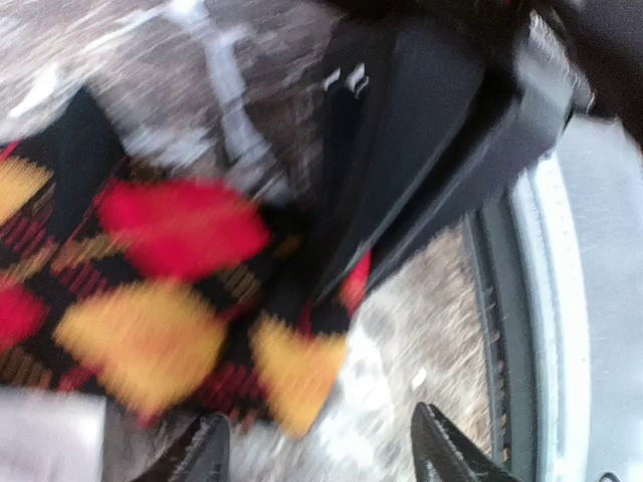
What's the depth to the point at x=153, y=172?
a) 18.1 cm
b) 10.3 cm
b)
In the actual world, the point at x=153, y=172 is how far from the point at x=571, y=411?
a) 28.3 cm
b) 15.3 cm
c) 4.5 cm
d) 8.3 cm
a)
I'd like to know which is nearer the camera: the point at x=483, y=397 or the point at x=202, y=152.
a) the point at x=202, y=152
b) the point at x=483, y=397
a)
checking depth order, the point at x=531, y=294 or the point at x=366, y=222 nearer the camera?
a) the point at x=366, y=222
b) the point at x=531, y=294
a)
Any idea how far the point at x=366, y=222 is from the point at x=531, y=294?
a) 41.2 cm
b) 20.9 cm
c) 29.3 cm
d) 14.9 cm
d)
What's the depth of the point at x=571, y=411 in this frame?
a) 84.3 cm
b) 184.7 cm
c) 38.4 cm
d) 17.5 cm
d)
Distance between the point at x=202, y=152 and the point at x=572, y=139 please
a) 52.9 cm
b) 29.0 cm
b)
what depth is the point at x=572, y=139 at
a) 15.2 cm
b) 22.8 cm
b)
